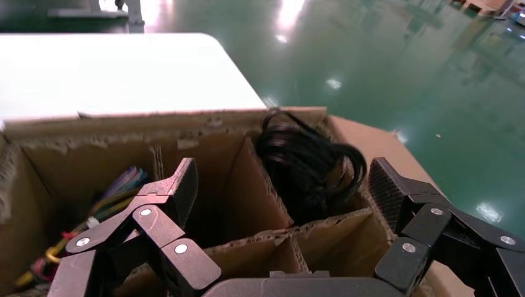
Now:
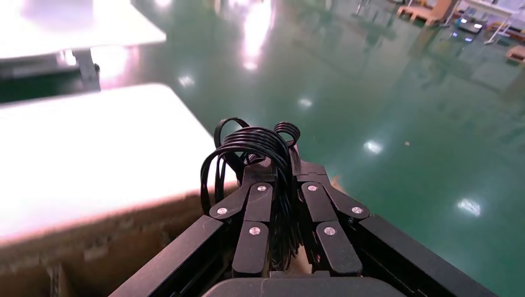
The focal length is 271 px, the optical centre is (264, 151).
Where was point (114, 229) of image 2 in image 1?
[206, 125]
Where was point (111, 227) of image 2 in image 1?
[203, 123]
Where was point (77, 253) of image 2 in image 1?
[173, 139]
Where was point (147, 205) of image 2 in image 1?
[235, 109]
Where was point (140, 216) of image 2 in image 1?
[228, 118]
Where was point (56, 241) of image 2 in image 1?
[159, 123]
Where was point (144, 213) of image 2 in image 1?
[231, 116]
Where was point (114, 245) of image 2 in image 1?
[201, 141]
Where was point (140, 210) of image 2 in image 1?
[229, 112]
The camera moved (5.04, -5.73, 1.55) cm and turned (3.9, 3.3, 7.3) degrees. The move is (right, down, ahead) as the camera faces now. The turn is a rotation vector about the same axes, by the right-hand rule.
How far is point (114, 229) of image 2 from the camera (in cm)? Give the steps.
Match in image 1: (206, 125)
Lens distortion: small
Without the rotation = (206, 125) rotated by (-3.9, -3.3, -7.3) degrees = (188, 152)
Shift in y = 152 - 229 = -77 px
Pixels from centre = 152 - 151 = 1 px
Depth = (focal length * move down - pixels from centre * move ahead) / shift = (271 * (-5.73) - 1 * 1.55) / (-77) = (-1552.83 - 1.55) / (-77) = -1554.38 / (-77) = 20.2 cm
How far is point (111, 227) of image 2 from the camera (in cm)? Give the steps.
Match in image 1: (203, 123)
Lens distortion: small
Without the rotation = (203, 123) rotated by (-3.9, -3.3, -7.3) degrees = (185, 150)
Shift in y = 150 - 227 = -77 px
Pixels from centre = 150 - 151 = -1 px
Depth = (focal length * move down - pixels from centre * move ahead) / shift = (271 * (-5.73) - (-1) * 1.55) / (-77) = (-1552.83 - (-1.55)) / (-77) = -1551.28 / (-77) = 20.1 cm
